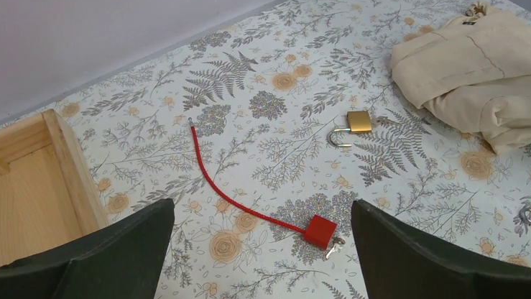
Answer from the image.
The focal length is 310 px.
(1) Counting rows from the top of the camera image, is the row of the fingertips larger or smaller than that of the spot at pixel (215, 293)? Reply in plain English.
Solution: The row number is smaller for the fingertips.
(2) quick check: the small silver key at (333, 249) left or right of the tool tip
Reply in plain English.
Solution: In the photo, the small silver key at (333, 249) is found to the right of the gripper.
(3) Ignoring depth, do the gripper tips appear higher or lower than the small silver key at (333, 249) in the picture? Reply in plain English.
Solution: The gripper tips are higher in the picture.
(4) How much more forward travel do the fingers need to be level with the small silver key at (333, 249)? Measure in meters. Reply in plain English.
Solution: The fingertips would draw even with the small silver key at (333, 249) after a forward move of 0.086 meters.
